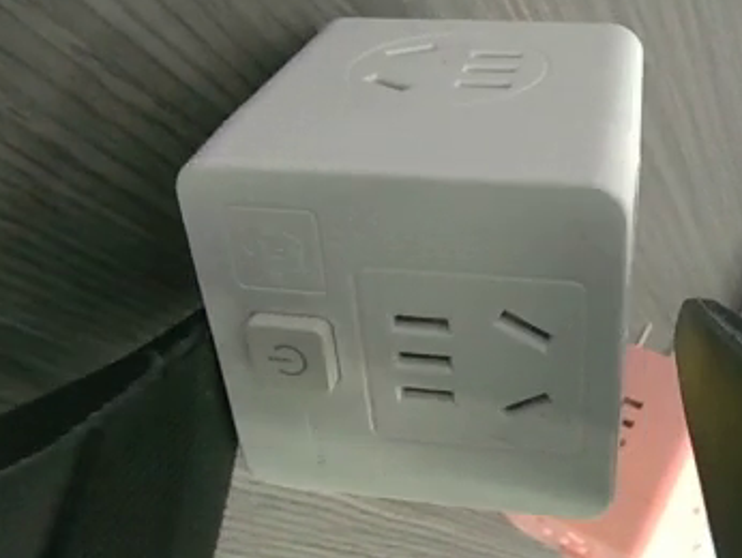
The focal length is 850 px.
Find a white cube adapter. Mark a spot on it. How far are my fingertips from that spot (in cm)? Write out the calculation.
Where the fingertips would meet: at (472, 314), depth ≈ 14.9 cm
White cube adapter: at (410, 211), depth ≈ 10.4 cm
Ahead = object depth − fingertip depth = 10.4 − 14.9 = -4.5 cm
Right of the fingertips ≈ -0.7 cm
Down from the fingertips ≈ -1.8 cm
Total distance = √(ahead² + right² + down²) = √((-4.5)² + (-0.7)² + (-1.8)²) = 4.9 cm
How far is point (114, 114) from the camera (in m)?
0.126
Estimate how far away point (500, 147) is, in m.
0.106
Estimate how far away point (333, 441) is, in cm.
12.4
